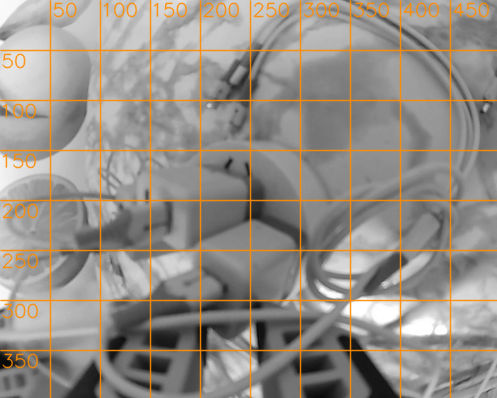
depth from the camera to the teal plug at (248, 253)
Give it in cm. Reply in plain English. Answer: 8.5 cm or so.
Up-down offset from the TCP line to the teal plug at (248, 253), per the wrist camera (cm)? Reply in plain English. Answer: 2.6 cm up in the tool frame.
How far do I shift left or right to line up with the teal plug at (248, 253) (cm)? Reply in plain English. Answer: For the teal plug at (248, 253): 0.3 cm to the right.
